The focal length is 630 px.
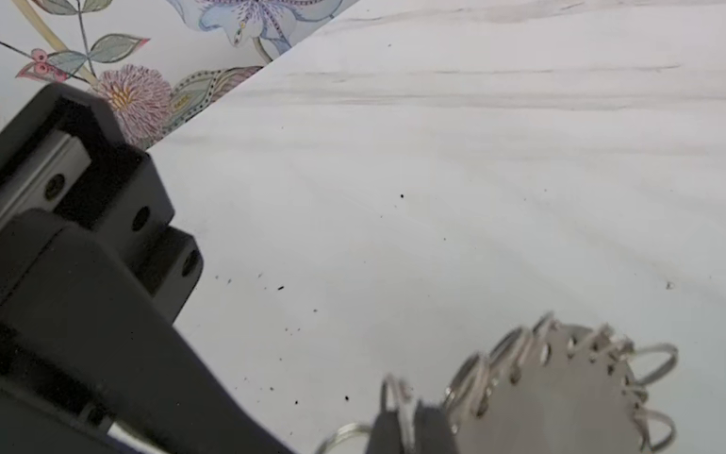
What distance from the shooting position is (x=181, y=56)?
69.9 centimetres

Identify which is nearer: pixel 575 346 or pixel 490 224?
pixel 575 346

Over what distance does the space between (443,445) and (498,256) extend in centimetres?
30.1

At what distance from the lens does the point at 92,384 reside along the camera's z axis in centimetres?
12.4

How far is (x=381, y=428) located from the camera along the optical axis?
94 millimetres

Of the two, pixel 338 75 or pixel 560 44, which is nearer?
pixel 560 44

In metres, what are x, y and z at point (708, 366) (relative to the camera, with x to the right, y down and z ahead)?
(0.155, 0.056, 0.291)

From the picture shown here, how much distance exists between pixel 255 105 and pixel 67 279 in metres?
0.522

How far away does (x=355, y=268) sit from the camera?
0.425 m

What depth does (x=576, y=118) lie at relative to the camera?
0.434m

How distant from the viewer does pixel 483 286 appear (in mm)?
372

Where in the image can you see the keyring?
[564, 435]

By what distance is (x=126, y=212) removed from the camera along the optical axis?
0.542ft

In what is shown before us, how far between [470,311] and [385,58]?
304 mm

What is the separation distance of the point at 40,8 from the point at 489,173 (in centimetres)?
46.9

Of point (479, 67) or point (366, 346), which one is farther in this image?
point (479, 67)

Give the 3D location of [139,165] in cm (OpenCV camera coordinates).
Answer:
(-5.6, -1.6, 16.4)

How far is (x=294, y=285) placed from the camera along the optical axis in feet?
1.435
